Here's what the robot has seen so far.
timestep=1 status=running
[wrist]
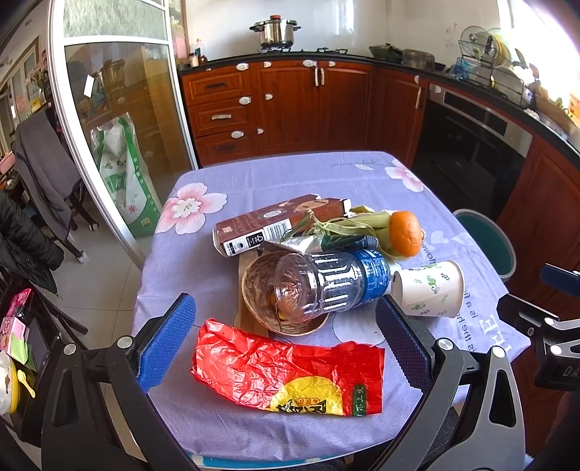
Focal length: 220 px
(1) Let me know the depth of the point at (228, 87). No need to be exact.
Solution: 1091 mm
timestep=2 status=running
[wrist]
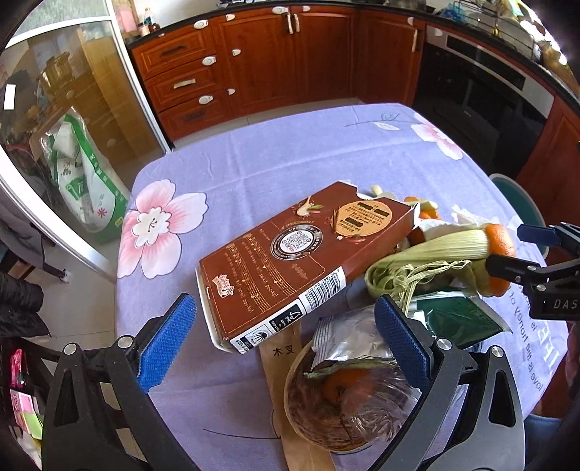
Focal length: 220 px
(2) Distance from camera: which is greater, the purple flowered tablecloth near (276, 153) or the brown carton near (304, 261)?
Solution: the purple flowered tablecloth
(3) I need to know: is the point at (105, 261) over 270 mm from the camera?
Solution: yes
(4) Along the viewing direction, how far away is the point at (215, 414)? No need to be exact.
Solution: 141 mm
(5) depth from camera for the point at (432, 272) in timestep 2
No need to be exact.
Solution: 127 mm
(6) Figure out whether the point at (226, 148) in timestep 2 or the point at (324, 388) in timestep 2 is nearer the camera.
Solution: the point at (324, 388) in timestep 2
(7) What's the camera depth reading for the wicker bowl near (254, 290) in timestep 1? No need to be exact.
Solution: 247 mm
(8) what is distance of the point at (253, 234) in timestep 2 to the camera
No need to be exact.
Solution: 205 mm
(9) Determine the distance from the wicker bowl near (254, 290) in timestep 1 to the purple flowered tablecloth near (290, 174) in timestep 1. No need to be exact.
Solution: 316 mm
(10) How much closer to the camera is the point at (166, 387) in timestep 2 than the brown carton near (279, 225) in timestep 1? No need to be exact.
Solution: 122 mm
